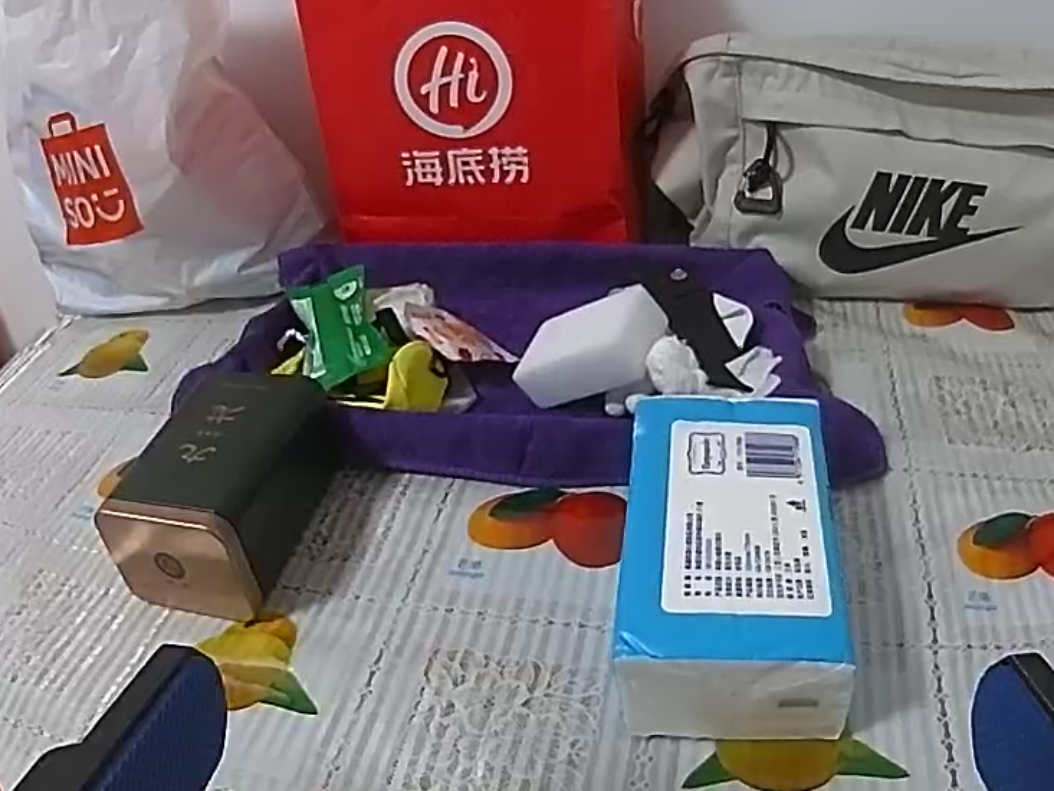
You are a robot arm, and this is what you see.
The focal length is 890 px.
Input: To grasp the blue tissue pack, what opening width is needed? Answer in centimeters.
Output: 8.9 centimetres
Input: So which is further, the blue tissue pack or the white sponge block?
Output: the white sponge block
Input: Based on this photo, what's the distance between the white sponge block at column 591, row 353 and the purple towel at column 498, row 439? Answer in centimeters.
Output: 7.0 centimetres
